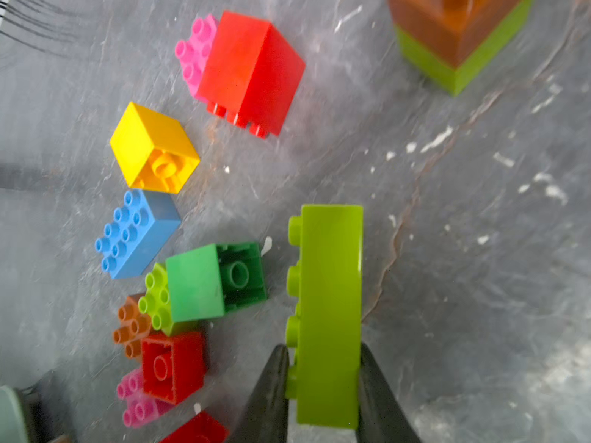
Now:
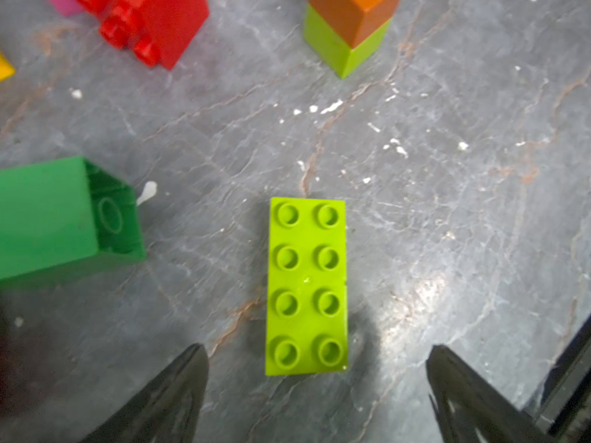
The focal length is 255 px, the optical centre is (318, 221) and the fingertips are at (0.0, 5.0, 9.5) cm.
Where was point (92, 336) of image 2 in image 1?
[242, 345]
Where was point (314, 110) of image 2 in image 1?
[411, 150]
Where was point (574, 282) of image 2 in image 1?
out of view
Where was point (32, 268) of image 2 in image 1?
[196, 319]
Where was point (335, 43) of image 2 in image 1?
[435, 63]
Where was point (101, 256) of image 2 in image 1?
[227, 314]
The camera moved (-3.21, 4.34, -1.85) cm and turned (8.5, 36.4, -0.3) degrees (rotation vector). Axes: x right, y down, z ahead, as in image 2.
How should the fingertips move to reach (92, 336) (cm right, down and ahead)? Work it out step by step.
In image 1: (242, 345)
Lens distortion: small
Without the rotation = (242, 345) rotated by (-8.5, -36.4, 0.3) degrees = (-58, 500)
Shift in y = 500 - 336 = 164 px
Pixels from centre = 500 - 221 = 279 px
Depth = (focal length × move down - pixels from centre × move ahead) / shift = (255 × 4.34 - 279 × (-1.85)) / 164 = (1106.7 - (-516.15)) / 164 = 1622.85 / 164 = 9.9 cm
Right of the camera ≈ -8.8 cm
Down from the camera ≈ 4.2 cm
From the fingertips = (right, down, depth) - fingertips = (-8.8, 4.2, 9.9) - (0.0, 5.0, 9.5) = (-8.8, -0.8, 0.4) cm
Between the fingers? no
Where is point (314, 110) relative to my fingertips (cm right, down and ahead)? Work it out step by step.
In image 1: (411, 150)
Lens distortion: small
Without the rotation = (411, 150) rotated by (-8.5, -36.4, 0.3) degrees = (243, 192)
Shift in y = 192 - 110 = 82 px
Pixels from centre = 192 - 221 = -29 px
Depth = (focal length × move down - pixels from centre × move ahead) / shift = (255 × 4.34 - (-29) × (-1.85)) / 82 = (1106.7 - 53.65) / 82 = 1053.05 / 82 = 12.8 cm
Right of the camera ≈ -0.2 cm
Down from the camera ≈ -5.3 cm
From the fingertips = (right, down, depth) - fingertips = (-0.2, -5.3, 12.8) - (0.0, 5.0, 9.5) = (-0.2, -10.3, 3.3) cm
Between the fingers? no
